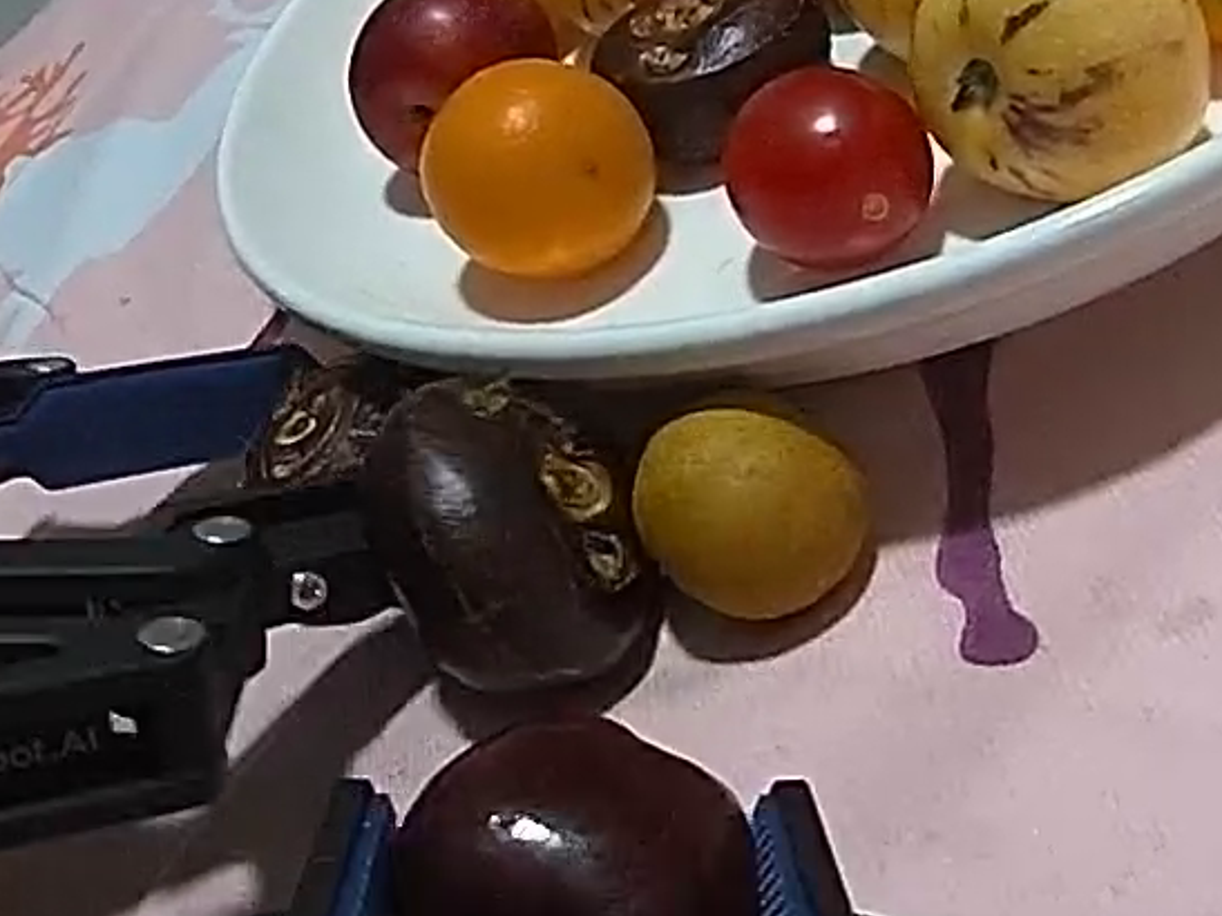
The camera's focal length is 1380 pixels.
hey, in this photo is the tomato at [834, 166] on the left or right side of the dark fruit at [573, 872]? Format: JSON
=> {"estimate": "right"}
Does the tomato at [834, 166] measure wider than 5.2 cm? Format: JSON
=> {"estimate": false}
Against the tomato at [834, 166] as a reference, what is the depth of the dark fruit at [573, 872] relative to the camera? Answer farther or closer. Format: JSON
=> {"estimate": "closer"}
Tell me if the tomato at [834, 166] is up or down from the dark fruit at [573, 872] in this photo. Format: JSON
=> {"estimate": "up"}
Does the width of the yellow fruit at [747, 499] exceed 1.2 cm? Format: JSON
=> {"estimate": true}
